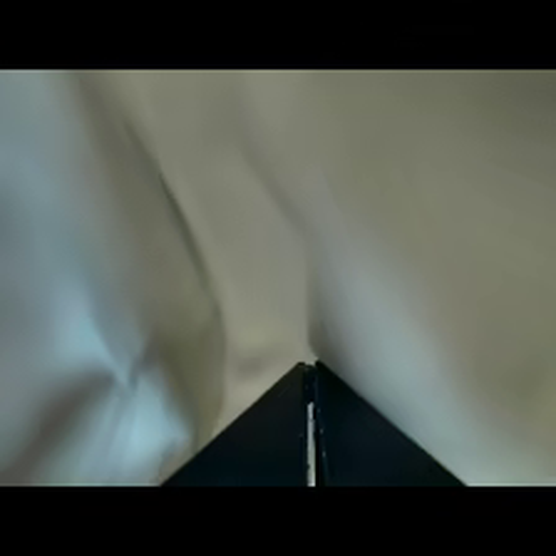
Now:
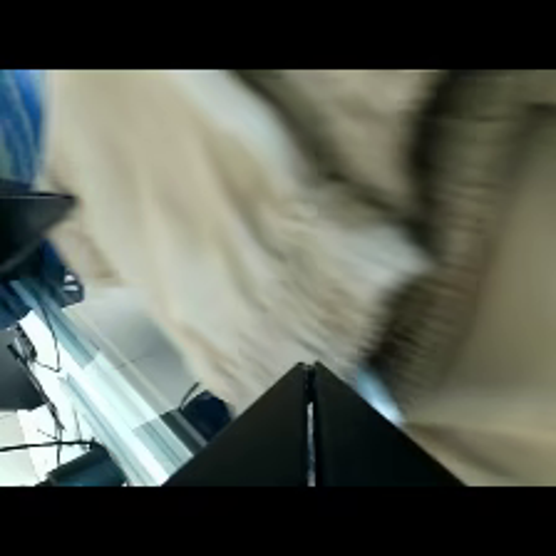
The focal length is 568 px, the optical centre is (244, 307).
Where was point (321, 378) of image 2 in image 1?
on the gripper
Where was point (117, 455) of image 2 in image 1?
out of view
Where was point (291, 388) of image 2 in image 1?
on the gripper
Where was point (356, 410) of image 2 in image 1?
on the gripper
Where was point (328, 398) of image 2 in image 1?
on the gripper
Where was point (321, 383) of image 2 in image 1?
on the gripper
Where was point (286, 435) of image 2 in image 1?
on the gripper
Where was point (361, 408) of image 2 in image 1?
on the gripper
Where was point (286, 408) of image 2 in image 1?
on the gripper
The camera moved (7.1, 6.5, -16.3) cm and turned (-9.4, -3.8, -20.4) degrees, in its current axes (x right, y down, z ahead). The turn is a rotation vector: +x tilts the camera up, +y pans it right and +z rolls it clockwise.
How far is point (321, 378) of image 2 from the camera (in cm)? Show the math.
Same point in image 1: it moves with the camera, so can't triangulate
Depth ≈ 15.1 cm
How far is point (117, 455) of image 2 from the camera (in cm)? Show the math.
Same point in image 1: out of view, so can't triangulate
Depth ≈ 67.9 cm
